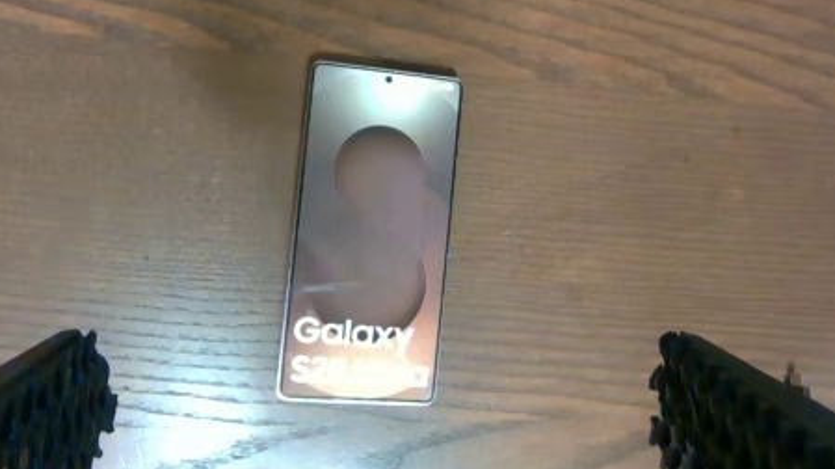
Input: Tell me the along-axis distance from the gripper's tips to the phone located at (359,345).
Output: 6.0 inches
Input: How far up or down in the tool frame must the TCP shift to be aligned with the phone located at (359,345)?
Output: 5.5 inches down
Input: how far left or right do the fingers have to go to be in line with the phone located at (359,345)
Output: 0.6 inches left
